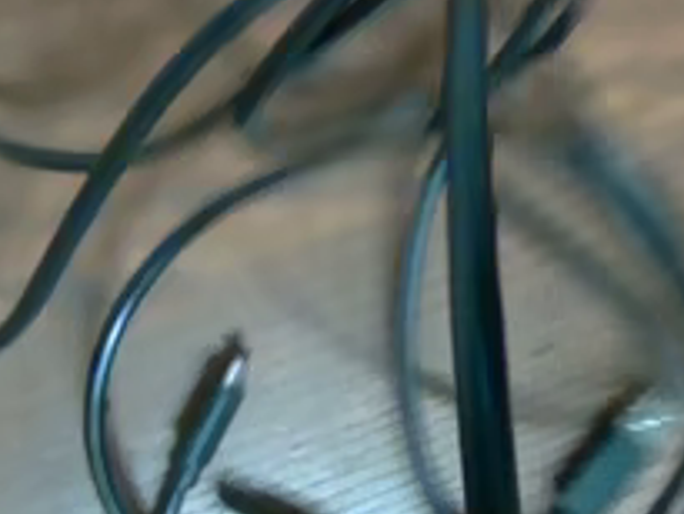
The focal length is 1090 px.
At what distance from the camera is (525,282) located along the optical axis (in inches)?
11.11

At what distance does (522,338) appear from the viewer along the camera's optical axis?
0.283 metres

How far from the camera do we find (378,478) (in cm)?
27.9

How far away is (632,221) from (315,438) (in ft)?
0.331

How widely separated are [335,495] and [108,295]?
75 millimetres

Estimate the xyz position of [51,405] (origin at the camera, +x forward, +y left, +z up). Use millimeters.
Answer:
(270, 67, -35)

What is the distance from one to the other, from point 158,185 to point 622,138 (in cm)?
12.0

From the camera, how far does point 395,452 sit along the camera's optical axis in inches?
10.98

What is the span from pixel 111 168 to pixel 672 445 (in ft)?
0.534

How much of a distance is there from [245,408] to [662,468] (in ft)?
0.370

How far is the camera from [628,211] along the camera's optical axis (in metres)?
0.285

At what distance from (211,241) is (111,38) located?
5.4 centimetres

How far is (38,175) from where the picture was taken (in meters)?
0.268

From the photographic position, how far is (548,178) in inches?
11.11

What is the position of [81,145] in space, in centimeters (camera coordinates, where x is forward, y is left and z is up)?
(27.0, 6.0, 2.7)

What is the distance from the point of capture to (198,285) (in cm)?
27.3

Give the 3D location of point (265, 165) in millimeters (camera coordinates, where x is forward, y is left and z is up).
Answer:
(274, 18, 23)

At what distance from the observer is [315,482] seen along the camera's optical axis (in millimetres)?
278
